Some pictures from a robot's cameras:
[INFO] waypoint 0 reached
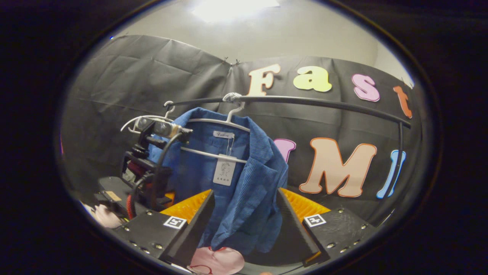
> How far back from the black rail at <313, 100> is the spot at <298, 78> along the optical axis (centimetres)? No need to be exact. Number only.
43
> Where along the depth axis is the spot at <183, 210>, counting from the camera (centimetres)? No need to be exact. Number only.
8
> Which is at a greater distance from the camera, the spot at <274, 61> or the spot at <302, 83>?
spot at <274, 61>
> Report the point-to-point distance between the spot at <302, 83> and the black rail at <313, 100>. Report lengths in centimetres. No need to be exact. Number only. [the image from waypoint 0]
55
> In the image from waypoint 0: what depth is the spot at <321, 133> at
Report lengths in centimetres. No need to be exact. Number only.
48
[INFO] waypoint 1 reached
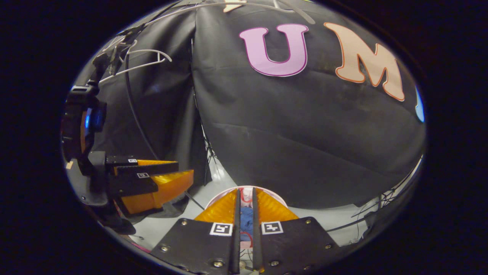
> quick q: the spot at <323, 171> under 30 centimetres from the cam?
no
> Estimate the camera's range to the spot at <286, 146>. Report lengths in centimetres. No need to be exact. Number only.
54
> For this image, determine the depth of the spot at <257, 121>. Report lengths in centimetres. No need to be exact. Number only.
54
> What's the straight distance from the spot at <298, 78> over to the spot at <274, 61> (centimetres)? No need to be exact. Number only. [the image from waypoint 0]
34
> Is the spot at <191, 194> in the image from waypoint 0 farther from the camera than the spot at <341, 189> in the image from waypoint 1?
no
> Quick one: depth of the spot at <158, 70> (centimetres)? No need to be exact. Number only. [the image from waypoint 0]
48
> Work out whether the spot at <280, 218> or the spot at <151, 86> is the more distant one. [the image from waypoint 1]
spot at <151, 86>
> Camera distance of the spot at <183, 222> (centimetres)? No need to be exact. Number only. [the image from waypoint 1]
6
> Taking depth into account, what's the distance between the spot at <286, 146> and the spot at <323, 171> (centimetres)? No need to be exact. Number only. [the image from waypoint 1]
24
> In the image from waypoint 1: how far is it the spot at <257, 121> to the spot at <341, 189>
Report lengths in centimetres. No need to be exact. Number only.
63
